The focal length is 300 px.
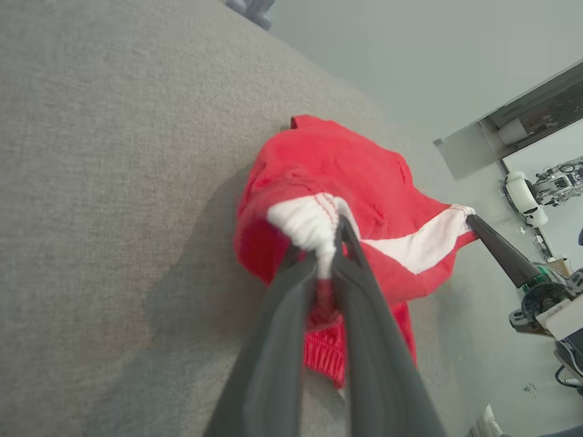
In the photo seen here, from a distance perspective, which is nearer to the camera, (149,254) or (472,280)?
(149,254)

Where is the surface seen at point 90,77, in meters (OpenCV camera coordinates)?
(-0.109, -0.077, 0.162)

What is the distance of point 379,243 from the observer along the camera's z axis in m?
0.238

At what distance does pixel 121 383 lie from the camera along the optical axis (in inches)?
4.92

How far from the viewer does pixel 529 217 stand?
289.7 centimetres

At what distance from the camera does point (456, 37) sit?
2.454 ft

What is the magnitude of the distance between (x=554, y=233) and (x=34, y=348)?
4.027 metres

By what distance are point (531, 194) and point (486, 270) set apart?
315.0 centimetres

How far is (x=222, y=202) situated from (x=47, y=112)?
0.094 metres

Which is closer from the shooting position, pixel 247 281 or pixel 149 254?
pixel 149 254

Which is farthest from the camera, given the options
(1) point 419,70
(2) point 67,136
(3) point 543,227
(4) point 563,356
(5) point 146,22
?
(3) point 543,227

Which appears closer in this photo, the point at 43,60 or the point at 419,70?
the point at 43,60

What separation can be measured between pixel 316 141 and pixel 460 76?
3.069ft

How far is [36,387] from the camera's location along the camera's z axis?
10.9cm

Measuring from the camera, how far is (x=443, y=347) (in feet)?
0.994

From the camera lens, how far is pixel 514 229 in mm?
2754

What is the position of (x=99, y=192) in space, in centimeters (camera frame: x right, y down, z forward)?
(-9.0, -1.3, 14.4)

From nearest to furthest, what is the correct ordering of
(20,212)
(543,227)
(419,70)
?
(20,212)
(419,70)
(543,227)

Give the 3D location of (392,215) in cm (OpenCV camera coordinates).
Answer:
(9.0, -0.3, 25.7)

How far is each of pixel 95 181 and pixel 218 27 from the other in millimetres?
198

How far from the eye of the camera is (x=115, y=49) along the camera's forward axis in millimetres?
179

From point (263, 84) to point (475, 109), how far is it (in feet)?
3.669

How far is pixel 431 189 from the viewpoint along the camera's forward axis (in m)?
0.458
